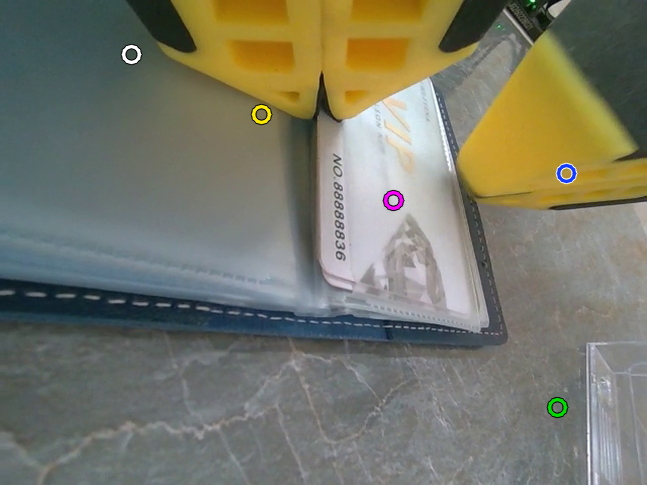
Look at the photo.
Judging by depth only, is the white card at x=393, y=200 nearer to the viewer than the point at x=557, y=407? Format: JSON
{"value": true}

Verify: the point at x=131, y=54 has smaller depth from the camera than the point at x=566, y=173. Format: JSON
{"value": true}

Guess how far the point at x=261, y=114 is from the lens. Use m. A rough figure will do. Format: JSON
{"value_m": 0.08}

